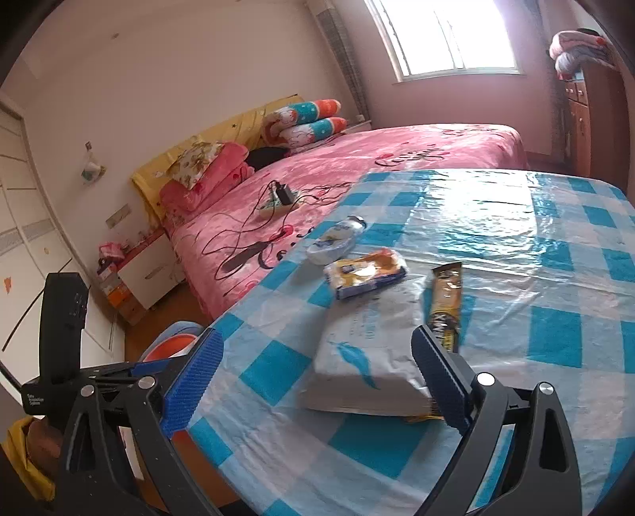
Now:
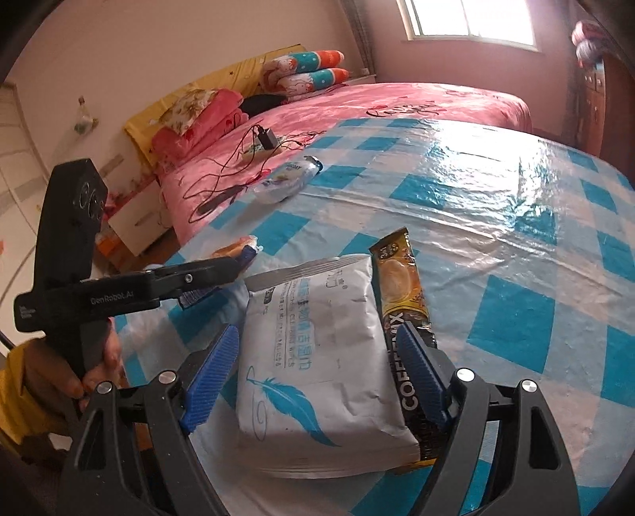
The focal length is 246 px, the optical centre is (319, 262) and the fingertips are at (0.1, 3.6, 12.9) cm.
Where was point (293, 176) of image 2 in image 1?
[343, 236]
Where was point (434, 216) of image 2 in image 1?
[480, 265]
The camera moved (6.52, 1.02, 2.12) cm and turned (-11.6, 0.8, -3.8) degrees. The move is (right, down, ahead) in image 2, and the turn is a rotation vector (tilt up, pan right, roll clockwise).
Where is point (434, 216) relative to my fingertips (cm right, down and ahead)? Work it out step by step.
In image 1: (480, 265)
Lens distortion: too large to triangulate
Depth by eye ≈ 19.5 cm
Right of the camera ≈ 10.0 cm
Down from the camera ≈ -4.0 cm
Offset = (right, down, depth) - fingertips = (10.0, -4.0, 19.5) - (0.1, 3.6, 12.9) = (9.9, -7.6, 6.6) cm
Between the fingers? no
